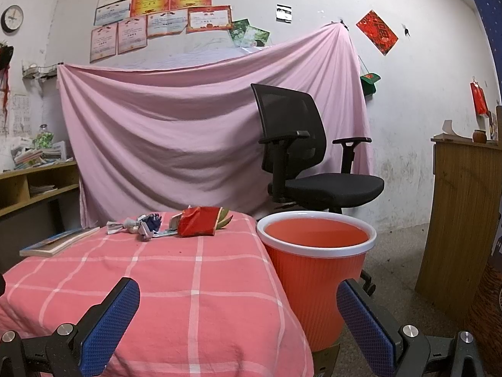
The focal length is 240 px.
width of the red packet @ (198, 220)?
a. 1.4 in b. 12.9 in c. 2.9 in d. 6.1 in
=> c.
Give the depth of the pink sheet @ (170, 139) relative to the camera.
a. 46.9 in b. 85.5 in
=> a.
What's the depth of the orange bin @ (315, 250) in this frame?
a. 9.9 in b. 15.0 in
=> b.
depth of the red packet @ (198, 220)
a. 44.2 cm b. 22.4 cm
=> a.
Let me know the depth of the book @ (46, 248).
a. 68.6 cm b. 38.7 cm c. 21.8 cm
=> b.
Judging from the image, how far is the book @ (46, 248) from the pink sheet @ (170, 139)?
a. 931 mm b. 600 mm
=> a.
